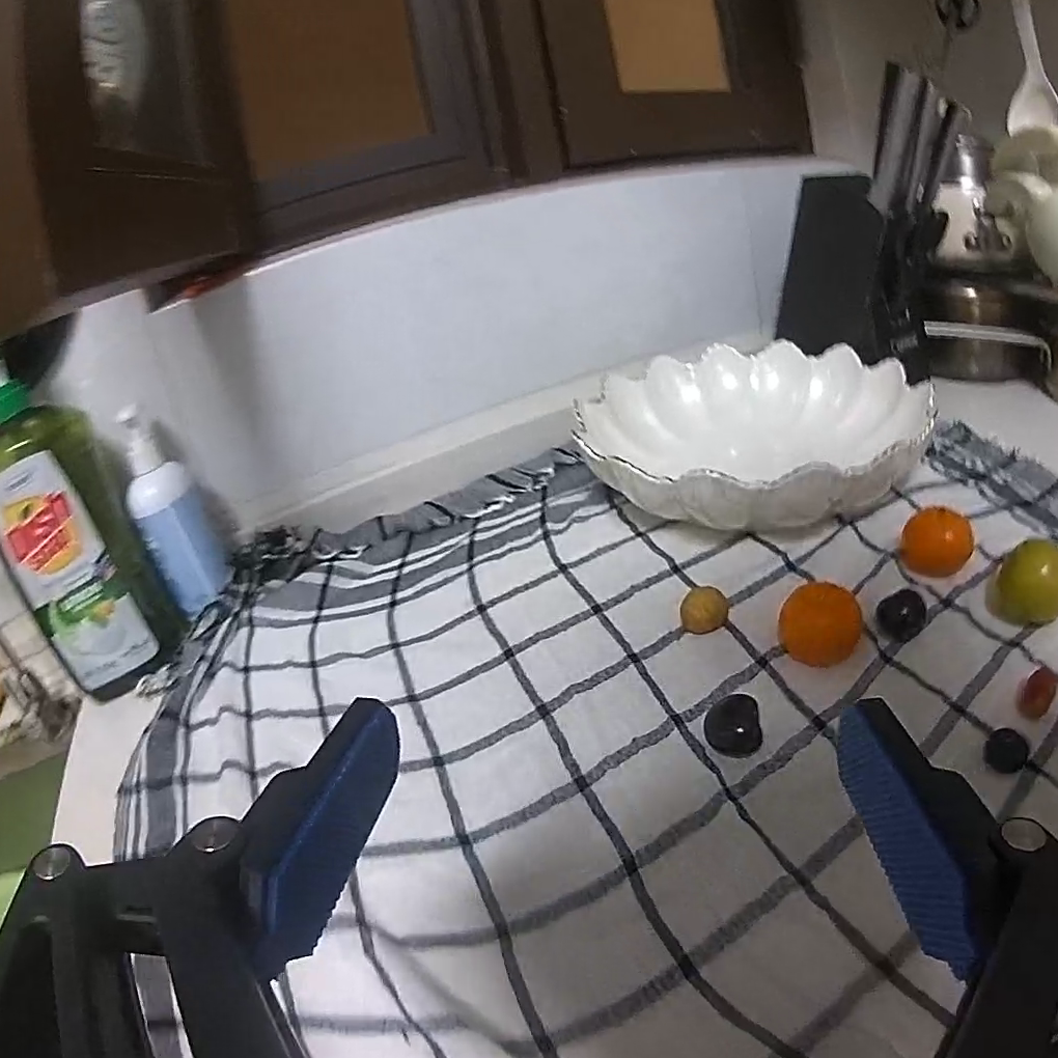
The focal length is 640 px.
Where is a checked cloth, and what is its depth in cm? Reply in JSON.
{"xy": [604, 944], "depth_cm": 20.9}
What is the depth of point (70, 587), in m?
0.330
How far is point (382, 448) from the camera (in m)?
0.541
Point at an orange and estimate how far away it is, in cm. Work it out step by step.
Pixel: (823, 612)
Edge pixels: (820, 582), (820, 667)
Size in pixels = 667 - 582 = 85 px
Physical size ≈ 4.4 cm
Depth = focal length · physical size / size in pixels = 640 · 4.4 / 85 = 33.1 cm
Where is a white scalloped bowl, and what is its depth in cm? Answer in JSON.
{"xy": [777, 439], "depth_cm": 54.9}
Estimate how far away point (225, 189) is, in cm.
37.3
